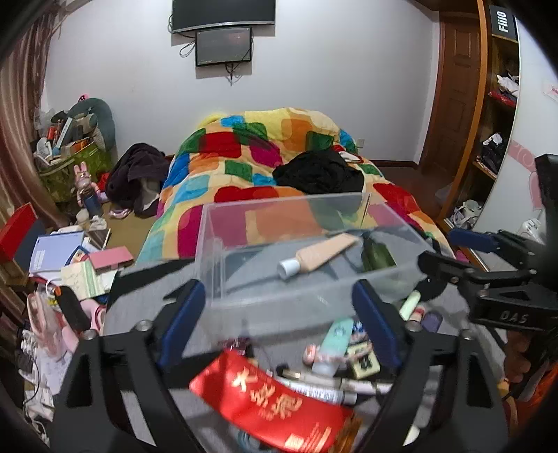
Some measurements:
How far does the spot at pixel [226, 113] lie from the point of view of this shot? Use centimeters. About 146.8 cm.
Say which is nearer to the lens: the spot at pixel [172, 270] or the spot at pixel [298, 386]. The spot at pixel [298, 386], I think.
camera to the spot at pixel [244, 325] distance pls
Use centimeters. Roughly 17.9 cm.
From this vantage point, how far off is the spot at pixel [220, 284]? Use centimeters. Depth: 25.8 cm.
Let me know the depth of the spot at pixel [434, 303]. Use centimeters. It's about 22.2 cm away.
need distance the spot at pixel [226, 113] to the spot at pixel [244, 325]
Use centimeters. It's about 165.3 cm.
